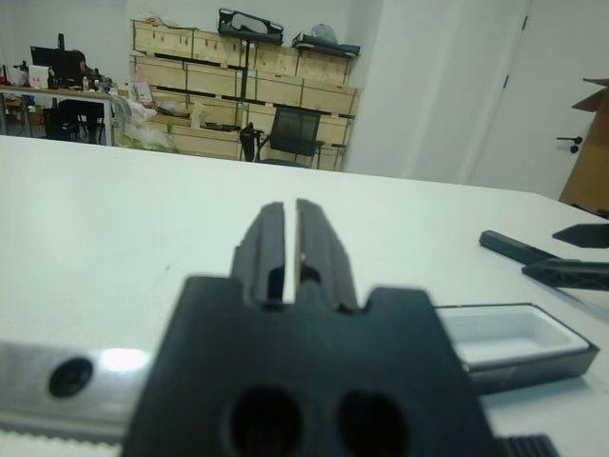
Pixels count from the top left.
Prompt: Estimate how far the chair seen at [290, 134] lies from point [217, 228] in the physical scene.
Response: The distance is about 220.6 cm.

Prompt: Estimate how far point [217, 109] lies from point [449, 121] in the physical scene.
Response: The distance is about 209.5 cm.

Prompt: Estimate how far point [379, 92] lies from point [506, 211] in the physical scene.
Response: The distance is about 221.5 cm.

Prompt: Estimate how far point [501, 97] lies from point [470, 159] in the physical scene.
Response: The distance is about 55.3 cm.

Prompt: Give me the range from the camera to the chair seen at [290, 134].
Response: I'd say 235.8 cm.

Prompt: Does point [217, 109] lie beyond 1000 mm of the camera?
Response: Yes.

